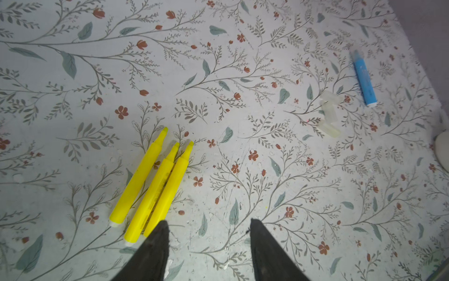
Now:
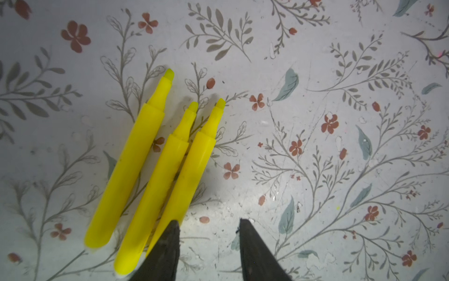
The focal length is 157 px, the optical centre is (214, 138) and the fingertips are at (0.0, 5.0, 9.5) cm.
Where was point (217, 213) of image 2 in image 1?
[189, 208]
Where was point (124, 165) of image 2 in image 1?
[136, 177]
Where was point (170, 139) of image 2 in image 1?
[163, 162]
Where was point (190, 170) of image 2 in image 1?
[173, 180]
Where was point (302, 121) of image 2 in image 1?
[237, 153]
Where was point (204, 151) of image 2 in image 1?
[182, 169]
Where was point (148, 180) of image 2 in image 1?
[149, 186]
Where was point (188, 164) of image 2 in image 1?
[172, 177]
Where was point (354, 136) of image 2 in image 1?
[268, 162]
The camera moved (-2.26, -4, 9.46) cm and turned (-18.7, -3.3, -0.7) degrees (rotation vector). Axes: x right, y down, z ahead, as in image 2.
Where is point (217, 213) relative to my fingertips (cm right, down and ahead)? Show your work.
Same point in image 1: (189, 208)
Lens distortion: small
With the camera's turn undone = (189, 208) rotated by (18.7, 3.3, 0.7) degrees = (199, 152)
Shift in y = 152 - 213 = -61 px
Pixels from centre = 152 - 138 = 14 px
Depth = (focal length · move down - pixels from centre · move ahead) / shift = (157 · (-4) - 14 · 9.46) / (-61) = (-628 - 132.44) / (-61) = -760.44 / (-61) = 12.5 cm
Right of the camera ≈ 0.3 cm
Down from the camera ≈ 5.6 cm
From the fingertips = (right, down, depth) - fingertips = (0.3, 5.6, 12.5) - (0.0, 5.0, 9.5) = (0.3, 0.6, 3.0) cm
Would the fingertips close on that exact spot? no
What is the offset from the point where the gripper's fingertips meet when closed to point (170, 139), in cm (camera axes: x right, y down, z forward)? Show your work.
Same point in image 1: (163, 162)
Lens distortion: small, but non-square pixels can throw off triangulation
Depth by eye ≈ 10.2 cm
Right of the camera = (x - centre x) · depth / focal length = (170 - 214) · 10.2 / 157 = -2.9 cm
Down from the camera = (y - centre y) · depth / focal length = (139 - 138) · 10.2 / 157 = 0.1 cm
From the fingertips = (right, down, depth) - fingertips = (-2.9, 0.1, 10.2) - (0.0, 5.0, 9.5) = (-2.9, -4.9, 0.7) cm
Would the fingertips close on that exact spot? no
